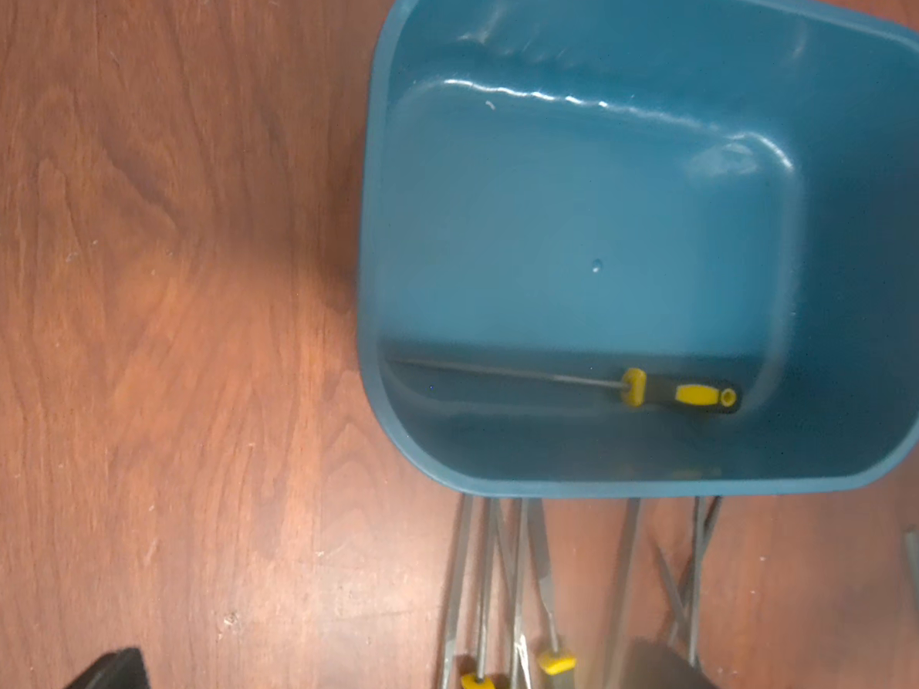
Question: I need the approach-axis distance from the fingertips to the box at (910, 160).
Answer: 16.8 centimetres.

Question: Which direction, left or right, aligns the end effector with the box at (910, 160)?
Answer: Right, that's it.

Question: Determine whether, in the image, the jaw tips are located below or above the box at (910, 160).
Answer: The jaw tips appear below the box at (910, 160) in the image.

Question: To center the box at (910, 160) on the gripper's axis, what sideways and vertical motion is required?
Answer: Move 21.9 centimetres right and 6.2 centimetres up.

